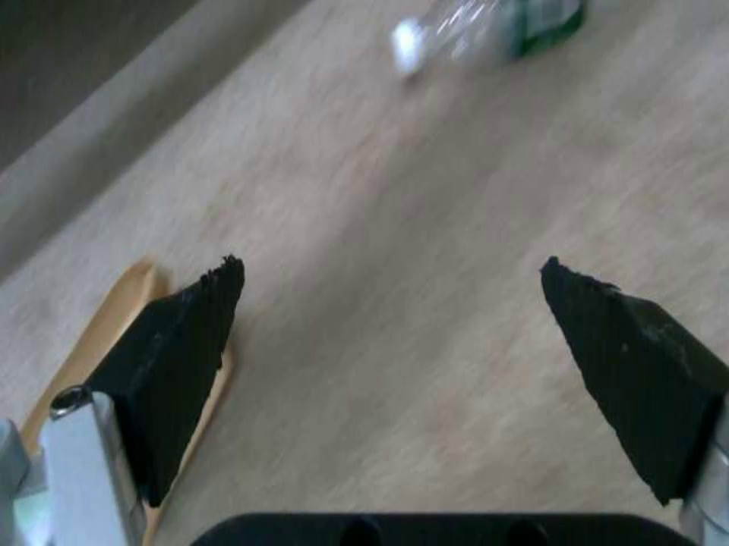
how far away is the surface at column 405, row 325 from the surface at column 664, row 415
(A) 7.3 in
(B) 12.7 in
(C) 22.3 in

A

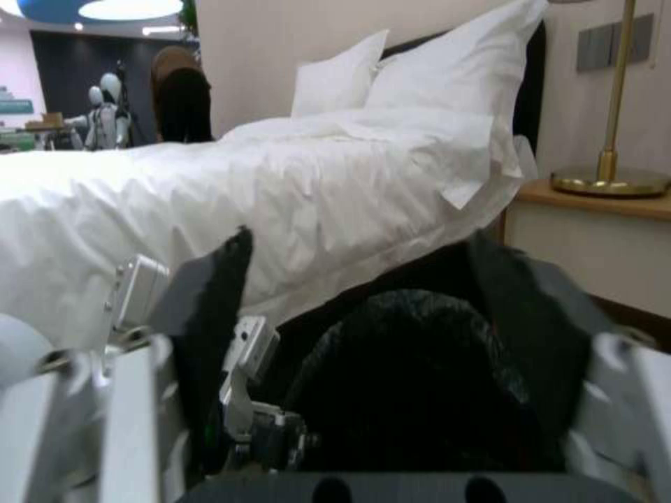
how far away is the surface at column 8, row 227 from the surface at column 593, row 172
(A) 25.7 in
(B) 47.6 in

B

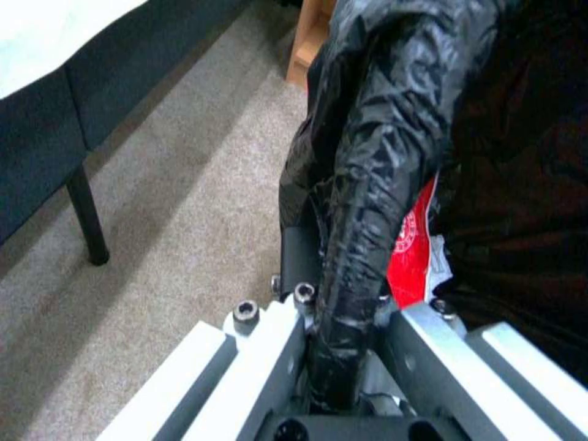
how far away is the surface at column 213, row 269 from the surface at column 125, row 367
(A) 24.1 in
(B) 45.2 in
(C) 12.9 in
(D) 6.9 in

D

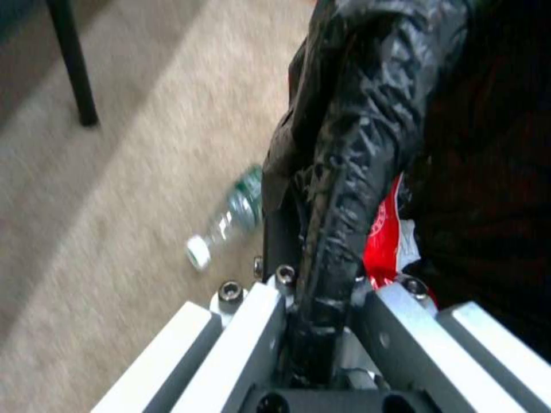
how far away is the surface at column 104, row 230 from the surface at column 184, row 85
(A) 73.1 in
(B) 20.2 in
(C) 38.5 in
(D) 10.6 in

D

